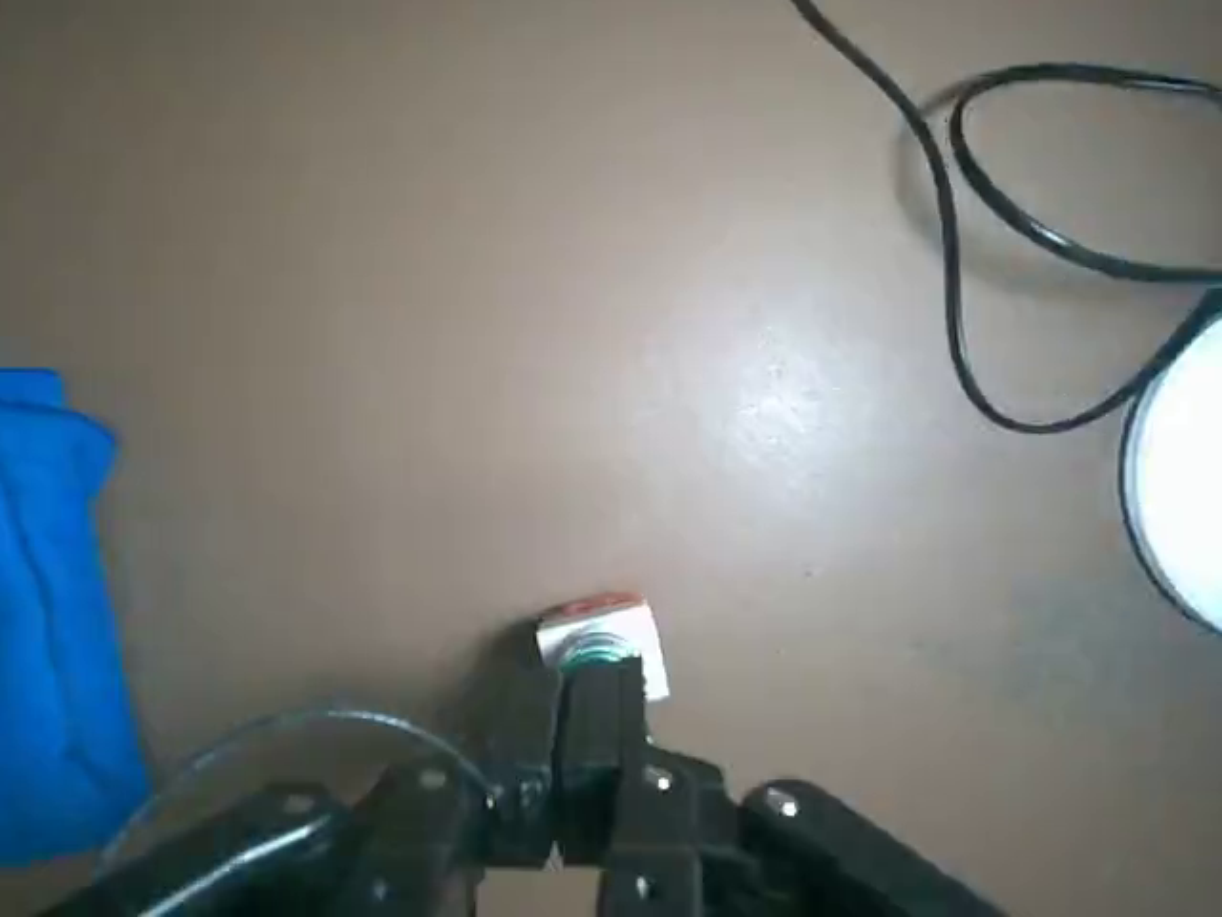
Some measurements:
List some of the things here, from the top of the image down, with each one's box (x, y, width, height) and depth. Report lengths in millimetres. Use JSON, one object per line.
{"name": "white round lamp", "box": [1121, 317, 101, 313], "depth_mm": 268}
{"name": "blue cloth", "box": [0, 371, 147, 494], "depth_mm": 257}

